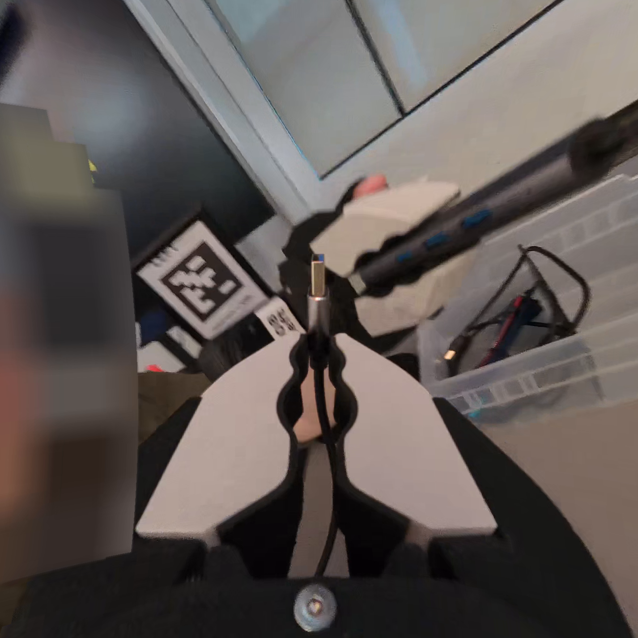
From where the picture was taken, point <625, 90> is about 8 ft away.
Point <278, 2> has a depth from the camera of 8 ft.
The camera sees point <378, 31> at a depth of 8 ft.
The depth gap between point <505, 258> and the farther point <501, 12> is 6 ft.
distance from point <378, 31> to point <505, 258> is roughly 8 ft
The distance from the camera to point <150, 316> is 6 ft.
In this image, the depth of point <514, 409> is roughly 1 ft.
